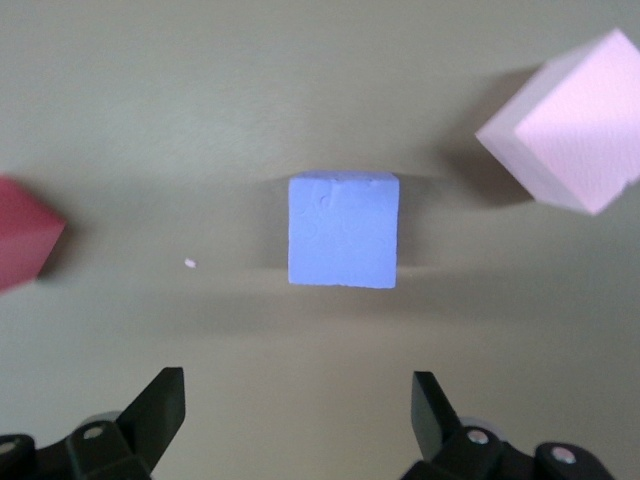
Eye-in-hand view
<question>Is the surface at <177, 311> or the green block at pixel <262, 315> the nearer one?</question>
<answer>can't see any green block</answer>
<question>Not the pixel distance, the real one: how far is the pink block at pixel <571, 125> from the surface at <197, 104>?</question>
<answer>~21.7 centimeters</answer>
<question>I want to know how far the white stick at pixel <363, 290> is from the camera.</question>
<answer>not in this picture</answer>
